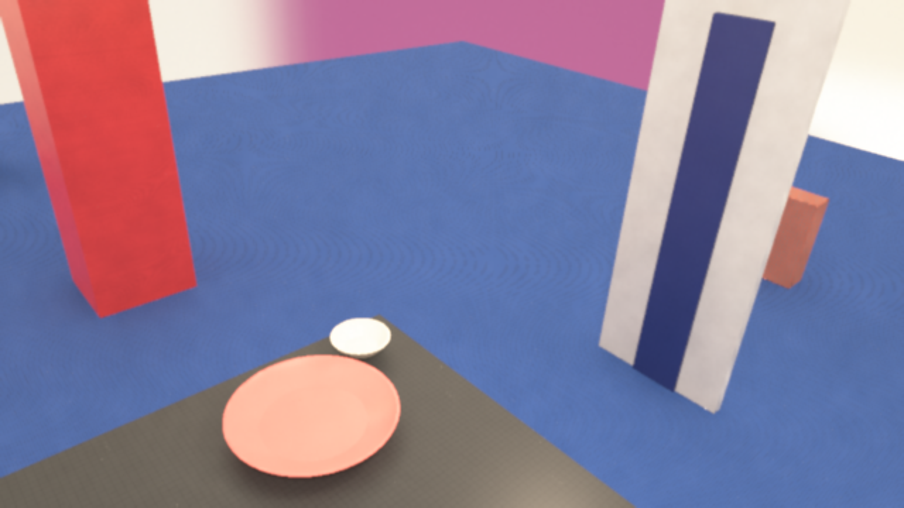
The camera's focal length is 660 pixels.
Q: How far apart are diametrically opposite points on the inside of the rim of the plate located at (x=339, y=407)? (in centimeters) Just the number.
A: 24.8
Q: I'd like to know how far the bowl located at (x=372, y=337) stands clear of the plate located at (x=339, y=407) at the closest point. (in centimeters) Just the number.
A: 1.1
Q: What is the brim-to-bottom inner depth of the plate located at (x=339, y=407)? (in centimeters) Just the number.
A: 2.4
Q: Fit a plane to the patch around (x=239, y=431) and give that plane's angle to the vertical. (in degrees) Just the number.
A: 62
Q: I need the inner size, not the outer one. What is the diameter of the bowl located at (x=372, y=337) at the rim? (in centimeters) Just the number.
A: 9.4
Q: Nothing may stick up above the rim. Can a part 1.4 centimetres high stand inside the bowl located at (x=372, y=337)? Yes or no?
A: Yes.
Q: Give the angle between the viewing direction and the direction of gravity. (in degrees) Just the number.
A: 61
